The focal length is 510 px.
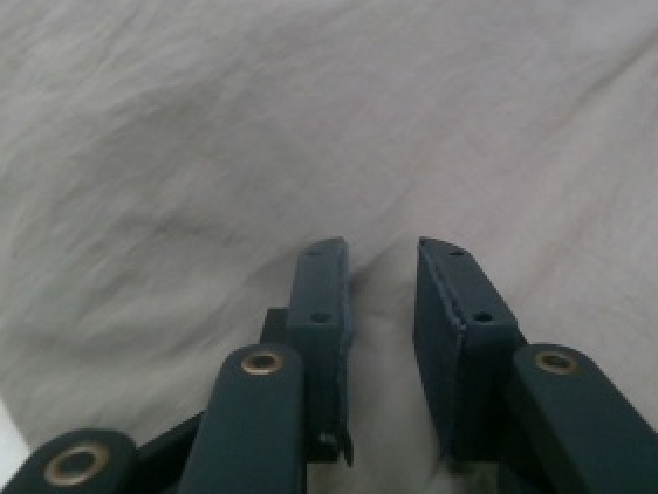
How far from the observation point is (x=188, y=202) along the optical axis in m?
0.10

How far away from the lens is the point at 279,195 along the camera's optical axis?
10.9cm

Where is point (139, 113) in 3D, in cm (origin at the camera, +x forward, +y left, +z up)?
(11.1, 4.1, 2.9)

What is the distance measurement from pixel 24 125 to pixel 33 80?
1.5 centimetres

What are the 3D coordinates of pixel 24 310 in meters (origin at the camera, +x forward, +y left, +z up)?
(0.090, 0.054, -0.011)

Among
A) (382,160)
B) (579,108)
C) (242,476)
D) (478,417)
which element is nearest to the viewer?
(242,476)

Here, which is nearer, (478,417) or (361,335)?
(478,417)

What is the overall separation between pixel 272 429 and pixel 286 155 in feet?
0.23

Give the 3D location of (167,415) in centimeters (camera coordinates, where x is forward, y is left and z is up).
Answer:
(8.6, 2.7, -2.9)

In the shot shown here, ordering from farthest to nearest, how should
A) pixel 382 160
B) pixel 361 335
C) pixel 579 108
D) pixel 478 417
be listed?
pixel 579 108 > pixel 382 160 > pixel 361 335 > pixel 478 417

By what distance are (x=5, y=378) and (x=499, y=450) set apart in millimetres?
85

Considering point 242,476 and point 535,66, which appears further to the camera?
point 535,66

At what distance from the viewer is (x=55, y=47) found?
0.12 metres

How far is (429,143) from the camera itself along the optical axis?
124 millimetres

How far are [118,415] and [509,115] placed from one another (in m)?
0.12

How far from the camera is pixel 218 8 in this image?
0.13 metres

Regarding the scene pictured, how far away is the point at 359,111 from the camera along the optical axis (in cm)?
12.4

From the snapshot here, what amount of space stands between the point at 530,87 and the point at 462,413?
4.07 inches

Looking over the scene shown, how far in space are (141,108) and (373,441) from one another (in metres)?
0.08

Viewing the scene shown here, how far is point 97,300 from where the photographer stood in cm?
9.2

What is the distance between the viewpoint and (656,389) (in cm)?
9.7

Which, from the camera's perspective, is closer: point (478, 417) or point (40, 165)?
point (478, 417)

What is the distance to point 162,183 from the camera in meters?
0.10
